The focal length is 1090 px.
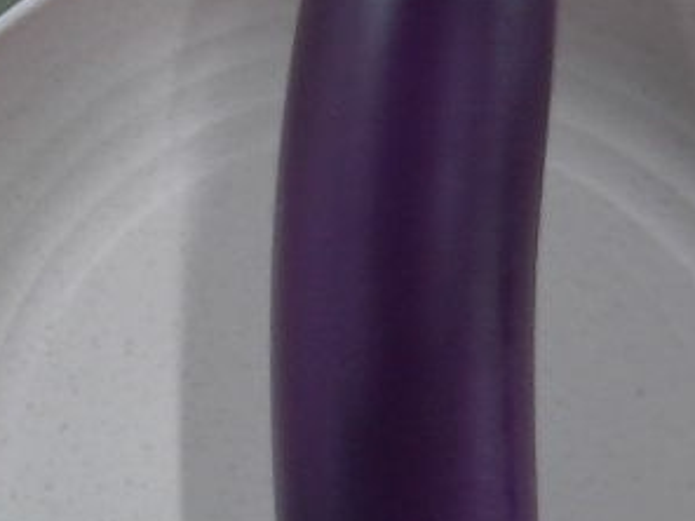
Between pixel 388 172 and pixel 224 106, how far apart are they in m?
0.044

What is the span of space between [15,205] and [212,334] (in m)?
0.045

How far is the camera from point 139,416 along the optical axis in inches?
8.32

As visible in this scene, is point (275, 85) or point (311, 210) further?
point (275, 85)

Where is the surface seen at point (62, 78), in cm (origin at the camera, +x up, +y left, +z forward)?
(3.3, 5.2, 19.5)

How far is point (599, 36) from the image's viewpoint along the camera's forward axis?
19.2 cm

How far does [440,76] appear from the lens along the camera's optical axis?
7.04 inches

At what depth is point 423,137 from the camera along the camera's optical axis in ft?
0.585

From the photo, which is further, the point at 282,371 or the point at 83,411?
the point at 83,411

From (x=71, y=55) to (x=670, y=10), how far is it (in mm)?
104

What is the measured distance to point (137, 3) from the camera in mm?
190

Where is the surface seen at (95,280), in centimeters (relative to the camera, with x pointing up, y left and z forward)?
(-0.4, 4.9, 21.0)

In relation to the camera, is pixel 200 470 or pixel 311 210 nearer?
pixel 311 210

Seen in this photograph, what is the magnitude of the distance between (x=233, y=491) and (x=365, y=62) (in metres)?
0.087

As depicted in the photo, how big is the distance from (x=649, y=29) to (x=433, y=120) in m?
0.042

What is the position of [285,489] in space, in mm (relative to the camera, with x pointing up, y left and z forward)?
(-39, 11, 189)

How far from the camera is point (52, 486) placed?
8.34 inches

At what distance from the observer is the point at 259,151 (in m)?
0.209

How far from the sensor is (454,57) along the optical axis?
17.9 cm

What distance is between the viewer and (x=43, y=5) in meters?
0.184

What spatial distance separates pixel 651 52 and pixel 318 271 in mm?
69
